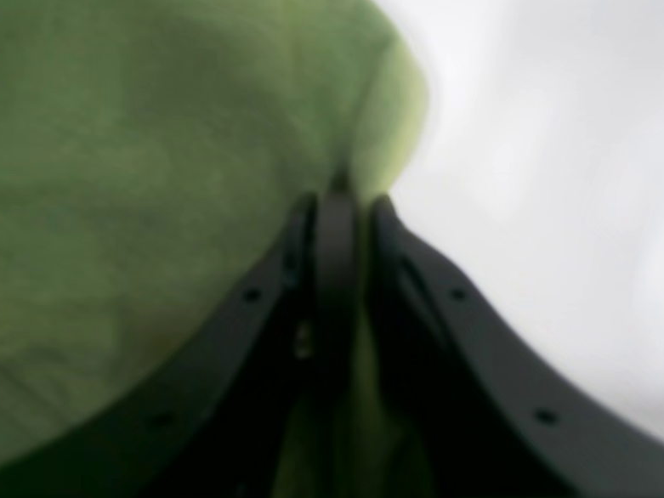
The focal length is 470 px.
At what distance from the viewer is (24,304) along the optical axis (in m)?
0.121

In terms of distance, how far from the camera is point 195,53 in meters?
0.128

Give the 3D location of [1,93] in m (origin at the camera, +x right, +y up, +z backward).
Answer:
(-0.087, 0.041, -0.127)

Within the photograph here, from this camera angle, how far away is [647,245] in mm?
137

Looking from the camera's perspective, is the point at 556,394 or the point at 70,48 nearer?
the point at 556,394

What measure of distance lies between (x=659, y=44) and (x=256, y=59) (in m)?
0.120

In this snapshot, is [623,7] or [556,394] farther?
[623,7]

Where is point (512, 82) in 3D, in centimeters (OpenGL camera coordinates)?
(5.6, 5.1, -14.0)

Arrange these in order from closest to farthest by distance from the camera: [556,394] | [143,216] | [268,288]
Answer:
[556,394] → [268,288] → [143,216]

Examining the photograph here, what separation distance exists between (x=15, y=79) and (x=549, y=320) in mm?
165

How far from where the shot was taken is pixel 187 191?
0.410ft

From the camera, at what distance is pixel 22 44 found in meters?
0.128

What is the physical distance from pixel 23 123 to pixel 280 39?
0.071m

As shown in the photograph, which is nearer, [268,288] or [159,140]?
[268,288]

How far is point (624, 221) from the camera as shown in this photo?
0.137 meters

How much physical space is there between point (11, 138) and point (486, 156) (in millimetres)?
132

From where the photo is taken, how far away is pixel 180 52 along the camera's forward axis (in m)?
0.128

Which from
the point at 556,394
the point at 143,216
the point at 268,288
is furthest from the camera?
the point at 143,216

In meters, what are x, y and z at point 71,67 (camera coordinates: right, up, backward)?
(-0.069, 0.048, -0.128)

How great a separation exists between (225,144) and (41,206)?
0.163 ft

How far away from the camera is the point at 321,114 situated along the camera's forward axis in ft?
0.404

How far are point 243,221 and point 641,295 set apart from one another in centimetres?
12.1

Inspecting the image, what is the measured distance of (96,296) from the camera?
12.2 centimetres
